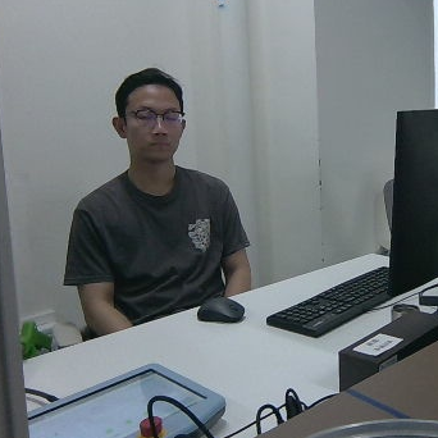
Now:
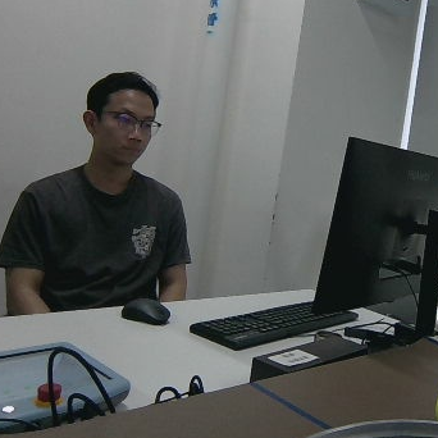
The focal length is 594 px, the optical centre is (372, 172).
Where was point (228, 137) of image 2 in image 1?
[260, 110]
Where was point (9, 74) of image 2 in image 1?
[35, 88]
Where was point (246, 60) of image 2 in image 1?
[263, 28]
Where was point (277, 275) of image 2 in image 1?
[334, 239]
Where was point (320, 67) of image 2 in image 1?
[339, 21]
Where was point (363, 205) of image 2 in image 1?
[420, 178]
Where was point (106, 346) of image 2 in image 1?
[192, 356]
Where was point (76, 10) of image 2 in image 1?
[84, 10]
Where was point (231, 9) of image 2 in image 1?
out of view
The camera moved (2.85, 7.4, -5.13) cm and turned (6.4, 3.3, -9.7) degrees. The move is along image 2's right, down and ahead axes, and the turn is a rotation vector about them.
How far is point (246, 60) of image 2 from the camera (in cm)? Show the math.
Match in image 1: (263, 28)
Lens distortion: small
With the camera's turn undone = (263, 28) rotated by (-6.4, -3.3, 9.7) degrees = (250, 76)
Parallax in y = 76 - 60 = 16 px
Pixels from centre = 76 - 172 = -96 px
Depth = (focal length * move down - pixels from centre * move ahead) / parallax = (594 * 7.4 - (-96) * (-5.13)) / 16 = (4395.6 - 492.48) / 16 = 3903.12 / 16 = 243.9 cm
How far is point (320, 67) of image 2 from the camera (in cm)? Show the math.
Match in image 1: (339, 21)
Lens distortion: small
With the camera's turn undone = (339, 21) rotated by (-6.4, -3.3, 9.7) degrees = (326, 83)
Parallax in y = 83 - 67 = 16 px
Pixels from centre = 83 - 172 = -89 px
Depth = (focal length * move down - pixels from centre * move ahead) / parallax = (594 * 7.4 - (-89) * (-5.13)) / 16 = (4395.6 - 456.57) / 16 = 3939.03 / 16 = 246.2 cm
